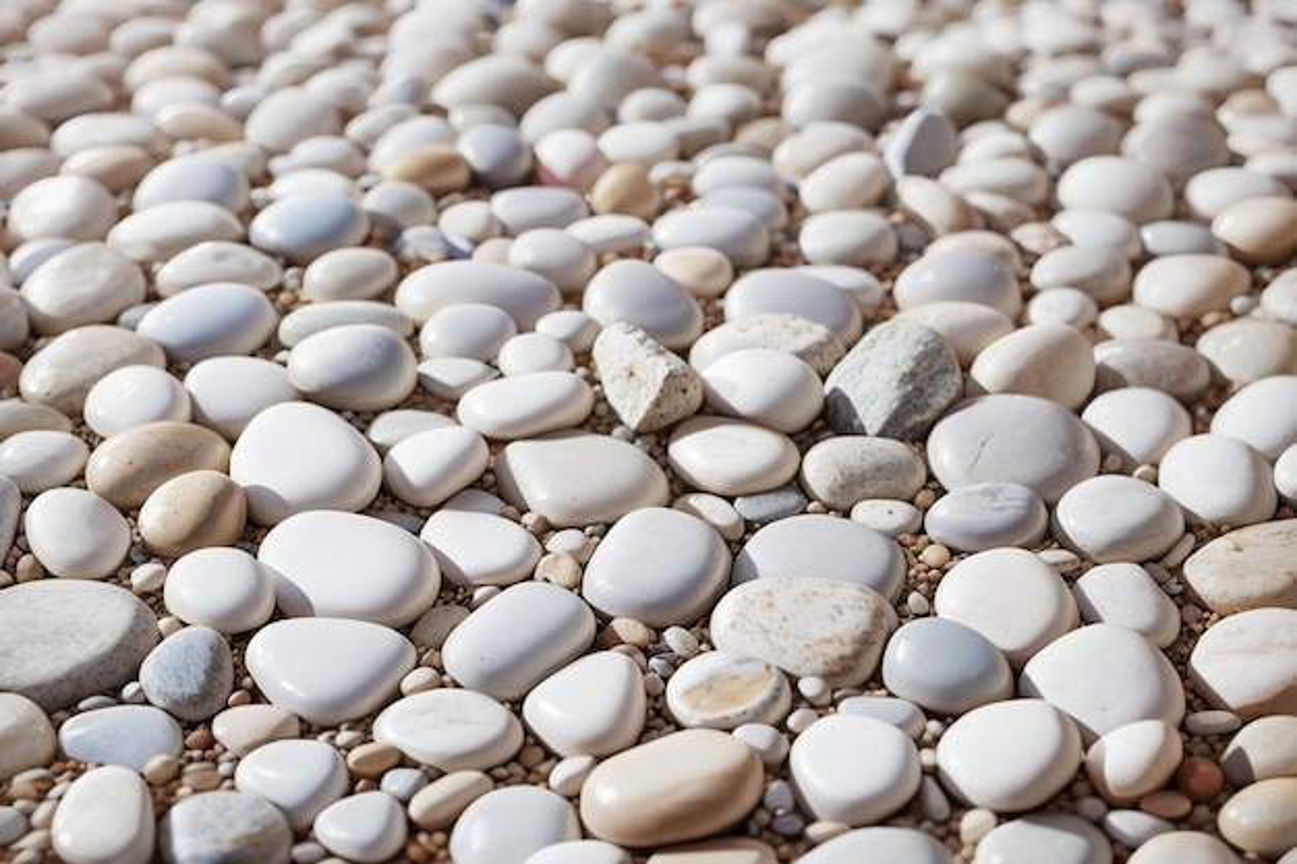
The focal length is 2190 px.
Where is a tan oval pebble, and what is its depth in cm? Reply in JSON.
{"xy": [661, 782], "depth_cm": 45.8}
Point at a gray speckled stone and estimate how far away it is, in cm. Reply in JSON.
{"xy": [894, 382], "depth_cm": 57.1}
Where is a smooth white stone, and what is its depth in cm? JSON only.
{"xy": [806, 626], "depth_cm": 50.1}
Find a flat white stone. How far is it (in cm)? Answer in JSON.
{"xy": [349, 568], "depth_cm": 51.4}
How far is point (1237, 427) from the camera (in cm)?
57.4
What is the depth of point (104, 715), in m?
0.478
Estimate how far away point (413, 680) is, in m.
0.491
